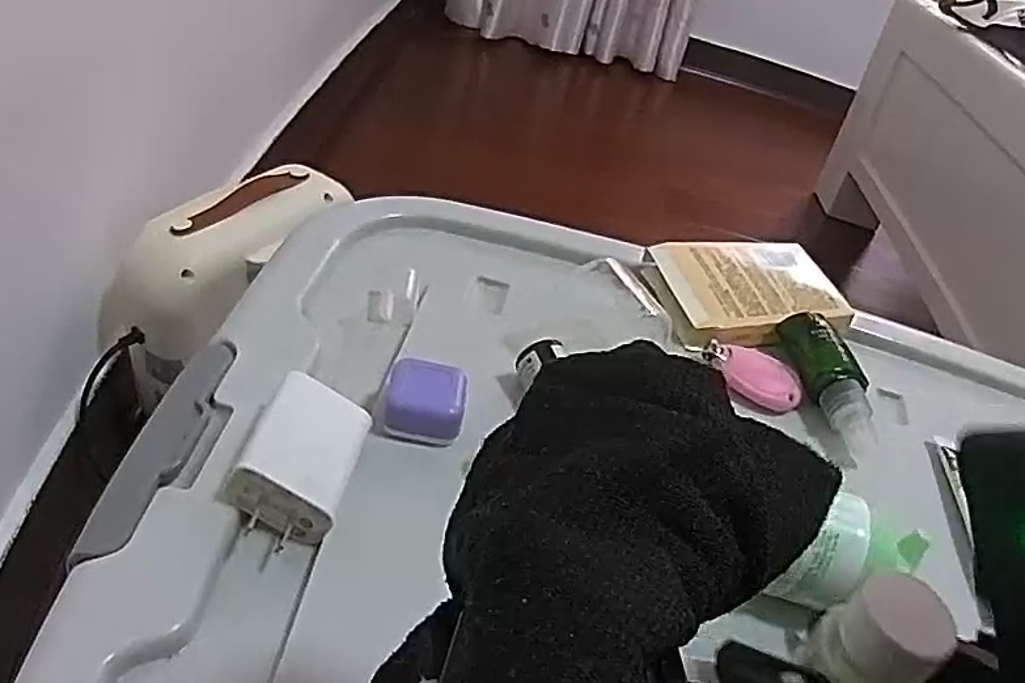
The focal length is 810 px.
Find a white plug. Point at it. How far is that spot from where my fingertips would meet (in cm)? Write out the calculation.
Where the fingertips would meet: pixel (569, 653), depth ≈ 13.1 cm
White plug: pixel (291, 474), depth ≈ 26.0 cm
Ahead = object depth - fingertip depth = 26.0 - 13.1 = 12.9 cm
Right of the fingertips ≈ -9.4 cm
Down from the fingertips ≈ -2.4 cm
Total distance = √(ahead² + right² + down²) = √(12.9² + (-9.4)² + (-2.4)²) = 16.1 cm
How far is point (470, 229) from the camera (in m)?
0.43
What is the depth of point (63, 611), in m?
0.22
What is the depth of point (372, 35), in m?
1.43
